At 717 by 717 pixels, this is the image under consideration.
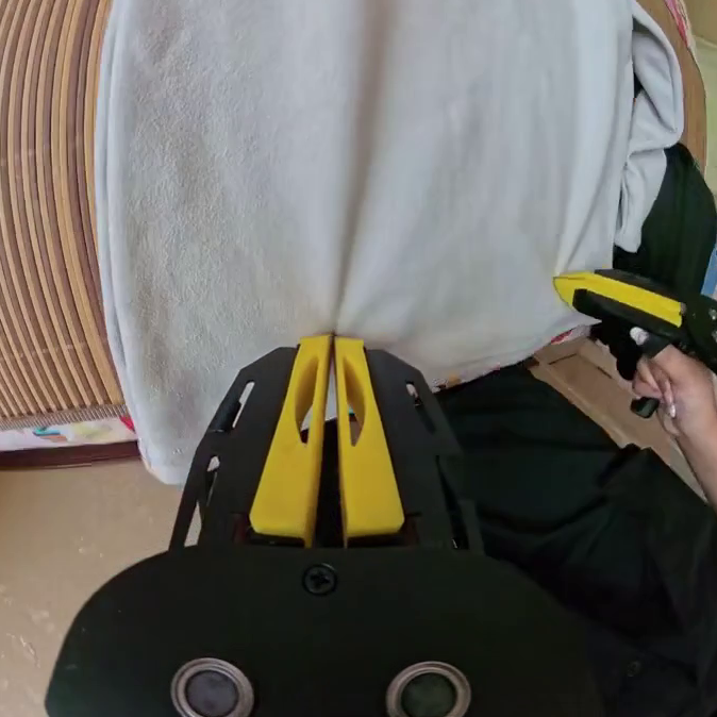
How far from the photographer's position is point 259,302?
0.440 ft

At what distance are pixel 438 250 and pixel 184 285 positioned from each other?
13.7 centimetres

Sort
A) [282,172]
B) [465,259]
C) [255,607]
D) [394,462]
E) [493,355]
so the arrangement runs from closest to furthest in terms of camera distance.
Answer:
[255,607], [394,462], [282,172], [465,259], [493,355]

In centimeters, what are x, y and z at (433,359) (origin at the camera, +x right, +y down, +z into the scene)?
(5.5, 0.1, 21.5)

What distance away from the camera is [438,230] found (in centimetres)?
15.8

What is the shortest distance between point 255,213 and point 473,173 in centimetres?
12.6

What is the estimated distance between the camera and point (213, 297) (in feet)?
0.399

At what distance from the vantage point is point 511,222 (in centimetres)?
17.9

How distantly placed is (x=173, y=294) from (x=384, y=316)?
11.1 cm

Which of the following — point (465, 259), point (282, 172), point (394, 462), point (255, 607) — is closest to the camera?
point (255, 607)

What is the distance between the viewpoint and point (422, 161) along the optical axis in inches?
5.19

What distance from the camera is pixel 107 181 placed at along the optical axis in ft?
0.243

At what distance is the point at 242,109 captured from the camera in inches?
3.40

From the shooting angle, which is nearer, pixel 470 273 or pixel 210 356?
pixel 210 356

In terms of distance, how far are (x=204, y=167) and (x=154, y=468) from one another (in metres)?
0.153

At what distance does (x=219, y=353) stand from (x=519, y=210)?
21.1cm

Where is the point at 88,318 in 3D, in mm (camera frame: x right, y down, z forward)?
(-120, -17, 99)

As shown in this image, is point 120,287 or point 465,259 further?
point 465,259

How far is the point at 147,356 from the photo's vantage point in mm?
116

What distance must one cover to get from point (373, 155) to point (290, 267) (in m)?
0.066

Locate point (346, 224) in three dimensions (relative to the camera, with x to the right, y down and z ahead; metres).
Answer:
(-0.005, -0.063, 0.133)

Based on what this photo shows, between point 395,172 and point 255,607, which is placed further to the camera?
point 395,172

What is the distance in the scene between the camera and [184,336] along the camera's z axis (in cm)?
12.2
